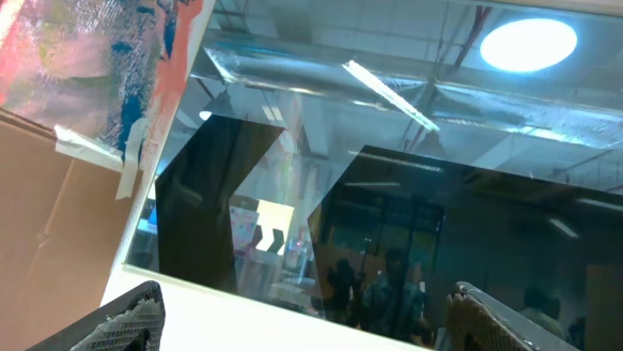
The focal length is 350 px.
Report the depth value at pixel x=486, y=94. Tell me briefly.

About 88.7cm.

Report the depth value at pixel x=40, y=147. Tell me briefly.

About 55.9cm.

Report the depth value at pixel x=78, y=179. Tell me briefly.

About 65.1cm.

